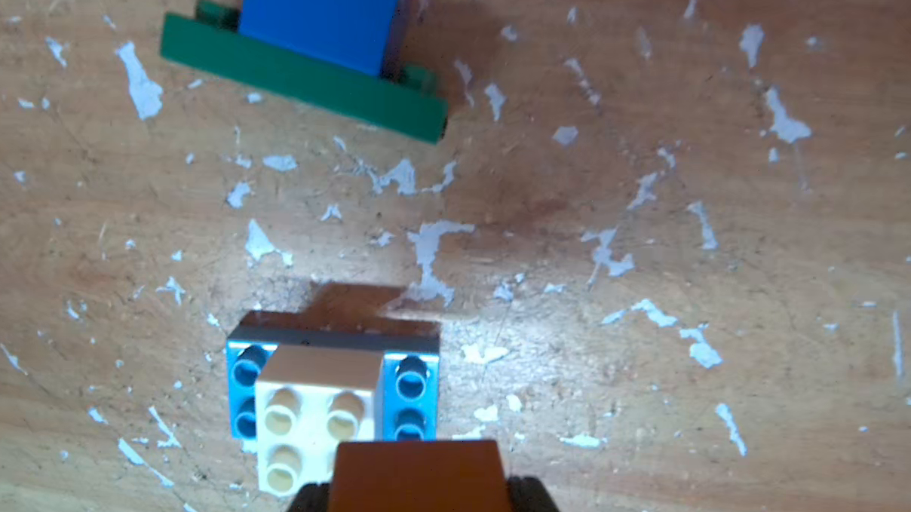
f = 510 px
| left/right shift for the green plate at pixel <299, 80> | Left 3 centimetres. |
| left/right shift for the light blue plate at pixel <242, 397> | Left 5 centimetres. |
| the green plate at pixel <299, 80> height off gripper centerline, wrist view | Up 6 centimetres. |
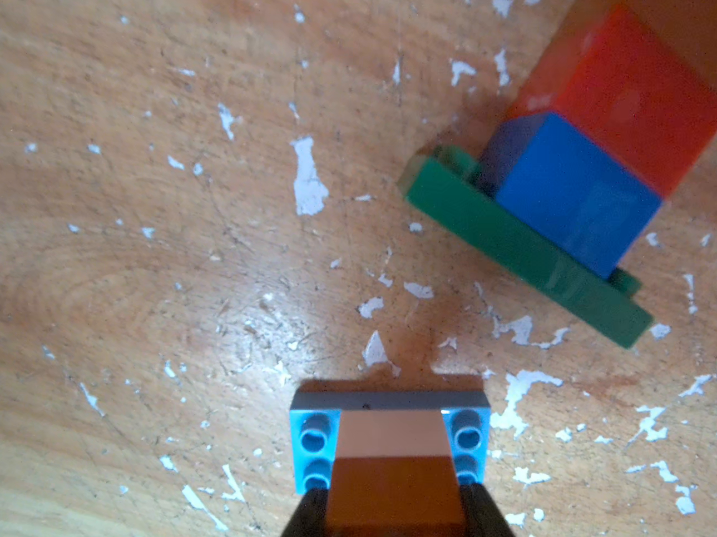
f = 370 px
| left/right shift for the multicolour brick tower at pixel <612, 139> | Right 4 centimetres. |
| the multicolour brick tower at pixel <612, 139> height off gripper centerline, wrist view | Up 8 centimetres. |
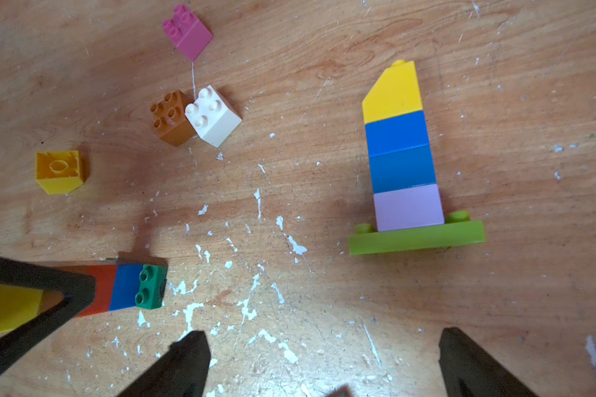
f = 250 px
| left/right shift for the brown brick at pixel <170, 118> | Left 13 centimetres. |
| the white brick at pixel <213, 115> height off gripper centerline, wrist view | Up 6 centimetres. |
